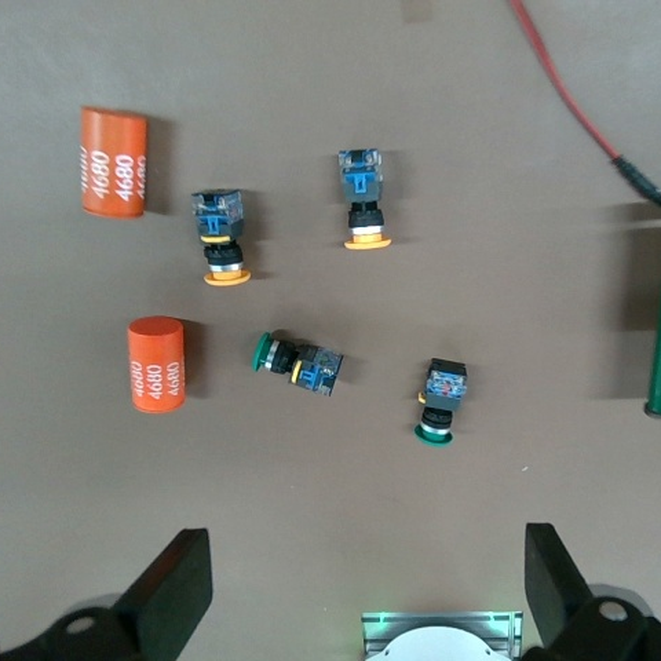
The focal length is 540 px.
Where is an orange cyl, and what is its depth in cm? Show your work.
Location: (114, 134)
Edge pixels: (111, 216), (114, 110)
Apparent size = √((114 − 111)² + (216 − 110)²) = 106 px
Physical size ≈ 8.1 cm
Distance from the camera = focal length × physical size ÷ apparent size = 540 × 8.1 ÷ 106 = 41.3 cm
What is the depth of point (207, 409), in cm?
54.3
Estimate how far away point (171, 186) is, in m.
0.459
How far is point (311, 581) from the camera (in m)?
0.629
